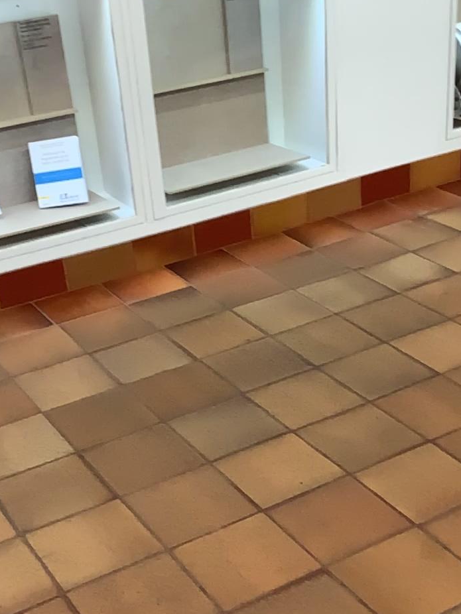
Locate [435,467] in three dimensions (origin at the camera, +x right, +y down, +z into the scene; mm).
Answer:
(492, 386, 2512)

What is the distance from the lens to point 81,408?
2912 mm

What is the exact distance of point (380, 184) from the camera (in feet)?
14.0

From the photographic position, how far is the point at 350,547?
7.40ft

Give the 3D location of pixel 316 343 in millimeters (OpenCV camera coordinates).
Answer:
(255, 110, 3163)

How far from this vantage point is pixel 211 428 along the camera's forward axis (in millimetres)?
2761

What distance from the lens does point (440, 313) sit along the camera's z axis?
3.29 m

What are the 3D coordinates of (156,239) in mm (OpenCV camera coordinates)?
(-268, -244, 3878)

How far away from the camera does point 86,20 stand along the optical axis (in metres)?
3.48

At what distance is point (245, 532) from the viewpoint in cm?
233

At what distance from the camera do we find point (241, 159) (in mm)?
4235

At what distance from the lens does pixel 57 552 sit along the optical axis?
7.61ft
